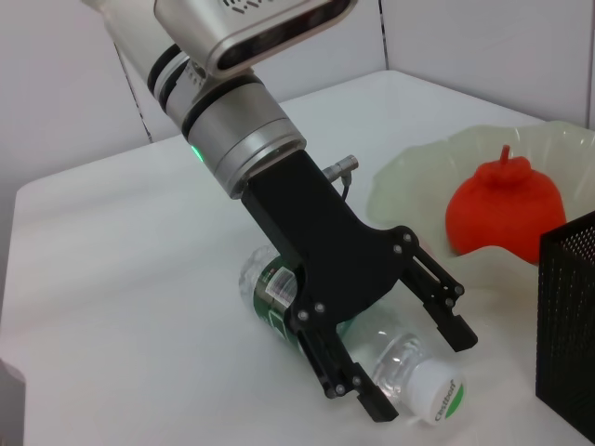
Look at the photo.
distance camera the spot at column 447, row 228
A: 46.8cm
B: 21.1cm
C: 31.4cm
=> A
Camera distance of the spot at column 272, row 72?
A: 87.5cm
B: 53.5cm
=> A
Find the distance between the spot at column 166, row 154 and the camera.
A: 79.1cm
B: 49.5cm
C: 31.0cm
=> A
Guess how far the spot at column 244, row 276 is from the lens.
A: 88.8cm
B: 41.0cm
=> B
